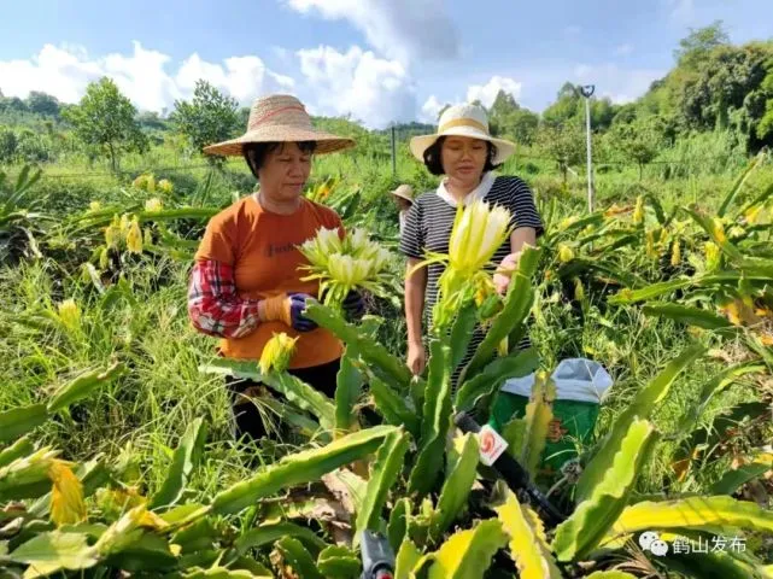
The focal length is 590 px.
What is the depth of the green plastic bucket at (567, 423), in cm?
140.5
